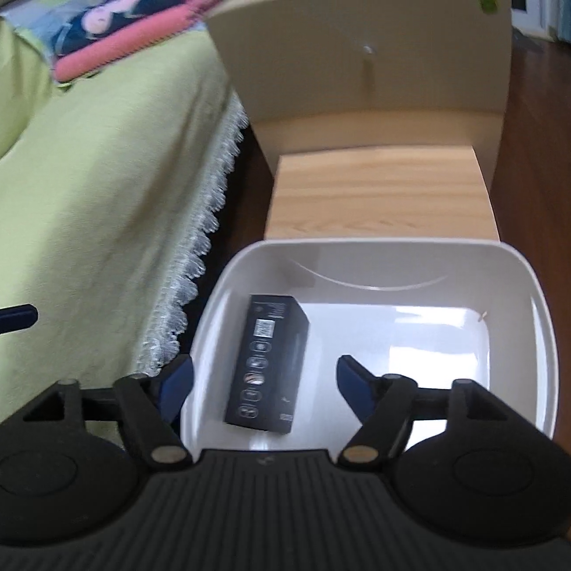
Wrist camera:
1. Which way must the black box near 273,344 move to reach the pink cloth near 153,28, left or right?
left
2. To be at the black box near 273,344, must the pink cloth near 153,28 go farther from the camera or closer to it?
closer
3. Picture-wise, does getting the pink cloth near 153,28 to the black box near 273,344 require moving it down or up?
down
